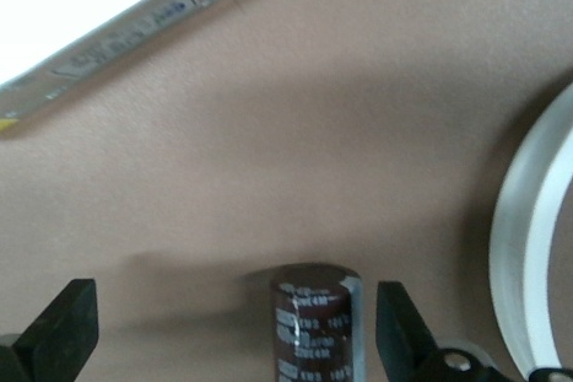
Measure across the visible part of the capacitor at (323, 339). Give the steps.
Physical size ~ 2.7 cm
Endpoints: (274, 341), (363, 338)
Apparent size = sqrt((363 - 274)**2 + (341 - 338)**2) = 89 px
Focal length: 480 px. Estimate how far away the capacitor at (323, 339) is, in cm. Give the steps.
Distance = focal length * physical size / apparent size = 480 * 2.7 / 89 = 14.6 cm
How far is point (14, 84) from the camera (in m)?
0.135
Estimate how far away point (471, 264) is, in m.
0.168
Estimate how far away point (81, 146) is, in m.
0.171
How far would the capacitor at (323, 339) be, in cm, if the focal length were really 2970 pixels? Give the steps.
Distance = focal length * physical size / apparent size = 2970 * 2.7 / 89 = 90.1 cm
